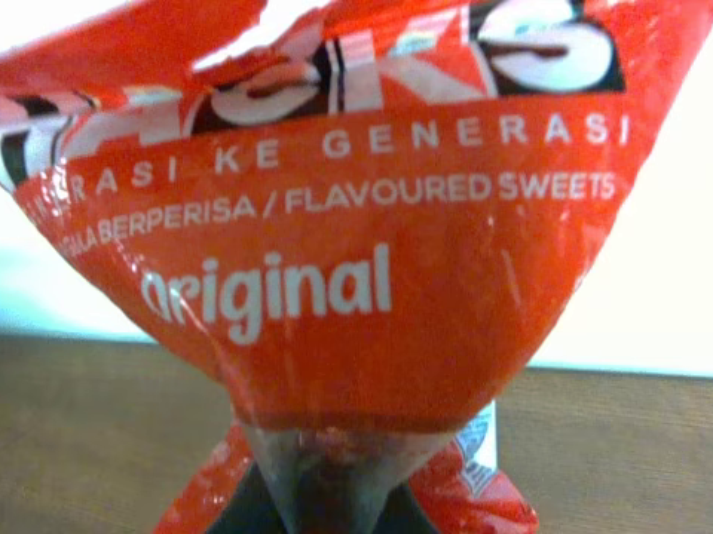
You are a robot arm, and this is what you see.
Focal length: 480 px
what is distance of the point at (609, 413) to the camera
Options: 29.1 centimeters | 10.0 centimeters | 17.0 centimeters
29.1 centimeters
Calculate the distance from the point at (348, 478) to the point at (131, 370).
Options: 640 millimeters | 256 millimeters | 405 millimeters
405 millimeters
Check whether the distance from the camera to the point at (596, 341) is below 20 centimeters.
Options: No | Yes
No
